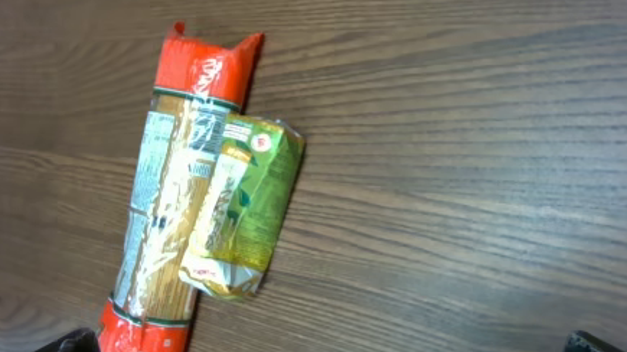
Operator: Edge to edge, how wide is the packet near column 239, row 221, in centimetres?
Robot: Roughly 6.1 centimetres.
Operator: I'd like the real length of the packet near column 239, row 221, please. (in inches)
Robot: Roughly 5.1 inches.
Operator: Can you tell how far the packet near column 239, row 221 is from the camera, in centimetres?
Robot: Roughly 34.1 centimetres.
